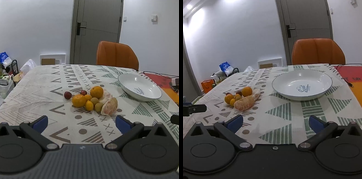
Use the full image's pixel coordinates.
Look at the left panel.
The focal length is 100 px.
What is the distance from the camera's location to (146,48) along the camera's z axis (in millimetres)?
1110

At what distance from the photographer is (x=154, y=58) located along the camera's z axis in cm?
101.7

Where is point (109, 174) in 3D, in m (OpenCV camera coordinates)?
(0.011, 0.041, 0.036)

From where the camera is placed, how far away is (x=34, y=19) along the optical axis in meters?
1.206

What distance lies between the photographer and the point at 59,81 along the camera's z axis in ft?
1.280

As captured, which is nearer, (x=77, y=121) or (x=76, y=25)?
(x=77, y=121)

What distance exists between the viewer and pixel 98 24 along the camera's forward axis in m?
1.515

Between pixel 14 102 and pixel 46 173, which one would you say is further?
pixel 14 102

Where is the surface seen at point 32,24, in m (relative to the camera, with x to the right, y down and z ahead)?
(-0.918, -1.089, 1.242)

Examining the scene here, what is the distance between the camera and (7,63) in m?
1.260

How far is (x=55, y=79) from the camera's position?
0.412 m

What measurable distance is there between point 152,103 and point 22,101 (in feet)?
1.529

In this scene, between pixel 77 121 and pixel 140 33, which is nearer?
pixel 77 121

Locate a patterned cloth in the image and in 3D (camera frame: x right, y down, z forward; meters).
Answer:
[61, 124], at (-0.065, 0.080, 0.222)

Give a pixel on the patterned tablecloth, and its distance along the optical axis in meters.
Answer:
(35, 88), 0.332 meters

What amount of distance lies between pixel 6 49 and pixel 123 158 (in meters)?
2.104

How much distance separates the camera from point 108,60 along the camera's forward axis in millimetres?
867

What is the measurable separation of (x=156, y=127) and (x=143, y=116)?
0.767 ft
